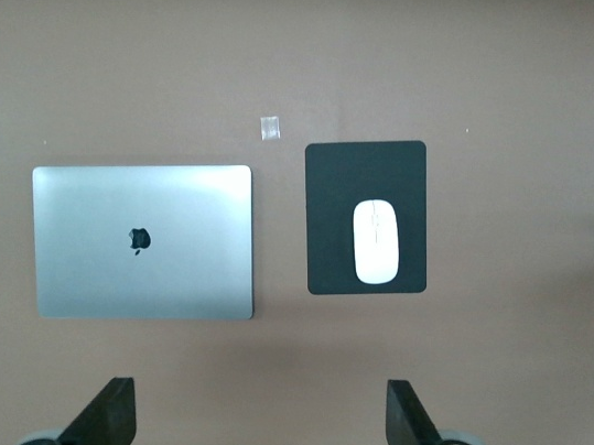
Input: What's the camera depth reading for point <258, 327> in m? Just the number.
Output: 0.591
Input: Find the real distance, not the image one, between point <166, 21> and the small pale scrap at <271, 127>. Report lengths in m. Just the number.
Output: 0.198
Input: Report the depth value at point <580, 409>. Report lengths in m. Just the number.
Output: 0.591
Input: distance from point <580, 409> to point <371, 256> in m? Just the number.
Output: 0.362
